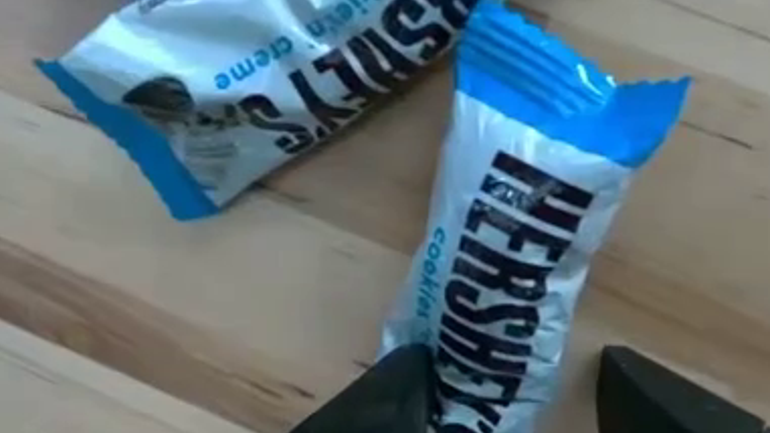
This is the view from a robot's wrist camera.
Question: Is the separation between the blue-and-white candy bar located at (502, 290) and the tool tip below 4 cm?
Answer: Yes

